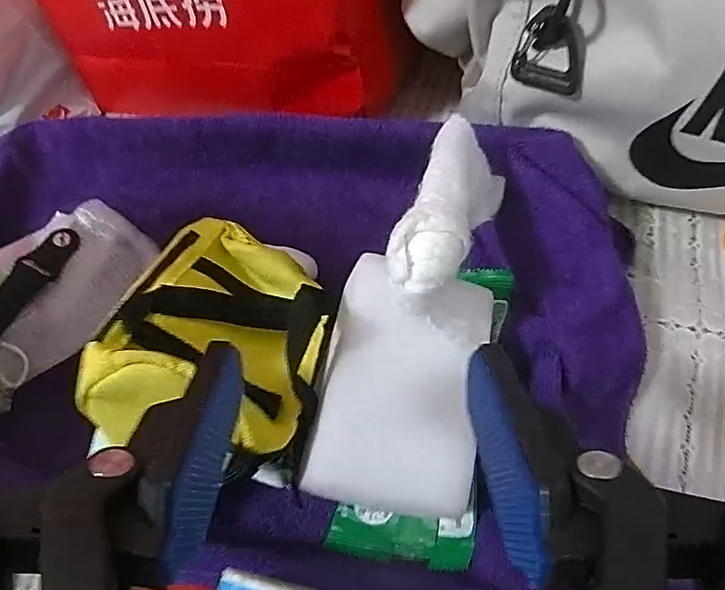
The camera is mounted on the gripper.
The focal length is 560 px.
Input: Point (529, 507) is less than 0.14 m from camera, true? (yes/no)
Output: Yes.
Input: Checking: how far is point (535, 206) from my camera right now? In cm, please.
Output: Roughly 22.1 cm.
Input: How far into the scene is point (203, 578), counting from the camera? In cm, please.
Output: Roughly 18.2 cm.
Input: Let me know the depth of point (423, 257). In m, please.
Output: Roughly 0.167 m.
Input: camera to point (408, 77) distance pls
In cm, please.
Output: Roughly 32.7 cm.
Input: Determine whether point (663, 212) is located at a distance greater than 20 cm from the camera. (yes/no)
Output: Yes.
